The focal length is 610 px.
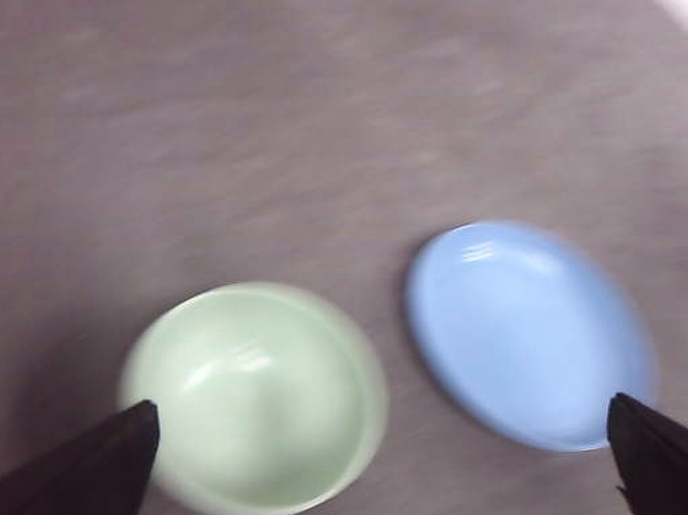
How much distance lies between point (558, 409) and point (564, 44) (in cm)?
56.9

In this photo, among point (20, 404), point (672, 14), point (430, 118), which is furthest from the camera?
point (672, 14)

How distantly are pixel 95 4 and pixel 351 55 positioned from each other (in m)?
0.244

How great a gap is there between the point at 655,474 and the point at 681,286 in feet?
1.871

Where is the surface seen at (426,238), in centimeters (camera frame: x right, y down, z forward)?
(7.2, -1.6, 52.5)

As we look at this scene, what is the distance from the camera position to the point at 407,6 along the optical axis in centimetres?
75.0

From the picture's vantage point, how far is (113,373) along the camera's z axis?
0.383 meters

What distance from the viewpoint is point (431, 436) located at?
0.414m

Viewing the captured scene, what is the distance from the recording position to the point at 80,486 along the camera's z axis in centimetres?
9.8

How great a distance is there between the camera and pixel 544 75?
2.464ft

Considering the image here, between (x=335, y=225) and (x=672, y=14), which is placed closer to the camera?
(x=335, y=225)

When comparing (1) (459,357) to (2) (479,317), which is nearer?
(1) (459,357)

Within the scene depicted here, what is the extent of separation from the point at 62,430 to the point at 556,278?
0.398m

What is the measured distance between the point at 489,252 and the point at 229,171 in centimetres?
23.0

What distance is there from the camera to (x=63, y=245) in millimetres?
423

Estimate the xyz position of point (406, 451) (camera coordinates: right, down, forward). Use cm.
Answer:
(4.2, 13.0, 40.3)

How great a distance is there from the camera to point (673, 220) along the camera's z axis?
652 mm

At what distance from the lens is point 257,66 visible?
1.937 ft

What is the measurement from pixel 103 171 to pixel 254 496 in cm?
27.0

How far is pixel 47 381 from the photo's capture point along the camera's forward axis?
0.368 metres

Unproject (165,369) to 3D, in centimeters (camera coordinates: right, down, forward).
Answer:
(-10.4, 6.6, 36.5)

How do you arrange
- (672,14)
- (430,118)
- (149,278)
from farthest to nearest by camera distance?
(672,14) > (430,118) > (149,278)
